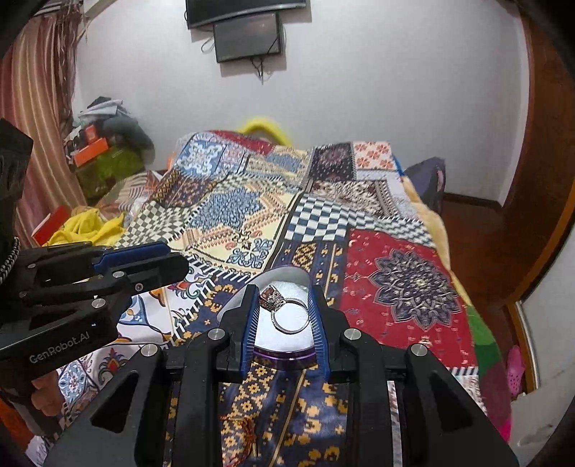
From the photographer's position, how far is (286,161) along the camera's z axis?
0.694 meters

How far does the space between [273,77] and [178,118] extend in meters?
0.737

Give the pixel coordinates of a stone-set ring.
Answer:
(285, 312)

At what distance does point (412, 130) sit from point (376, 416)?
155.6 cm

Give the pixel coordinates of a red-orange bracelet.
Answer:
(248,437)

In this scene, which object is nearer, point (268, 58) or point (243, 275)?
point (243, 275)

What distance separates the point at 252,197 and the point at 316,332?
317 mm

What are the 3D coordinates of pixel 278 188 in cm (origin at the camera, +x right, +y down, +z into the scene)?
(-0.4, -9.3, 41.6)

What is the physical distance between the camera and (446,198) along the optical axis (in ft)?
4.560

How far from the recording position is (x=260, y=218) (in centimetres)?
34.0

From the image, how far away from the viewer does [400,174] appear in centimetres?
56.9

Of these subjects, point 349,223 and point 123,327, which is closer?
point 123,327

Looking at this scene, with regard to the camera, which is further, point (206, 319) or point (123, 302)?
point (206, 319)

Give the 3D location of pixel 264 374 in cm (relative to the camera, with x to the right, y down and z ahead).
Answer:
(-1.4, 11.9, 16.8)

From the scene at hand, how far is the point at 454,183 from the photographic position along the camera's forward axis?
1.287 meters

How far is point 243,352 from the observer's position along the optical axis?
2.93 inches

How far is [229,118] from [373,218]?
4.252 ft

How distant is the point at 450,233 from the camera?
3.718 ft

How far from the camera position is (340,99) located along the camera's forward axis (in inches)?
43.75
